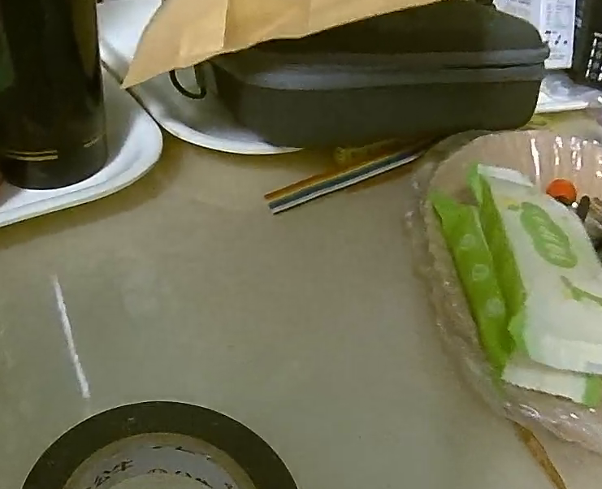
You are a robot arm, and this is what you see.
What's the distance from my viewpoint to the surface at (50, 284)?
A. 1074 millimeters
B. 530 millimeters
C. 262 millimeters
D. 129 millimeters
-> C
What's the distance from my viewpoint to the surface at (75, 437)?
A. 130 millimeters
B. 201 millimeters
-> A
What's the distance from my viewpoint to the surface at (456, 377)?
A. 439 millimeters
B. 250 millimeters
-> B
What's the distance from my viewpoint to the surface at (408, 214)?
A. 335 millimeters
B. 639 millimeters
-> A
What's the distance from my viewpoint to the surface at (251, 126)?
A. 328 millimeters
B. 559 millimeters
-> A
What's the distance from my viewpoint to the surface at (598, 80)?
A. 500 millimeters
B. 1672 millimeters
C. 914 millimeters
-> A
